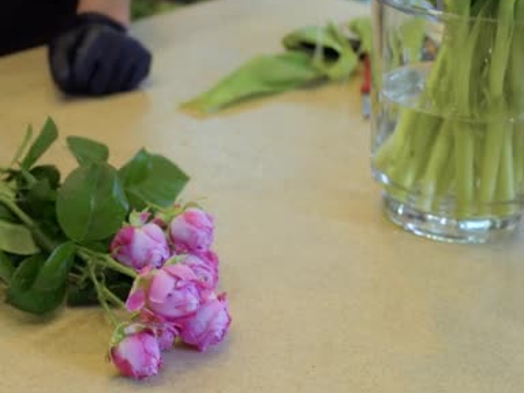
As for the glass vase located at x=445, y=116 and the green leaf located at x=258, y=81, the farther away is the green leaf.
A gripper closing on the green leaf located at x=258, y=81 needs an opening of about 0.04 m.
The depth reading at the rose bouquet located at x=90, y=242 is 1.29 m.
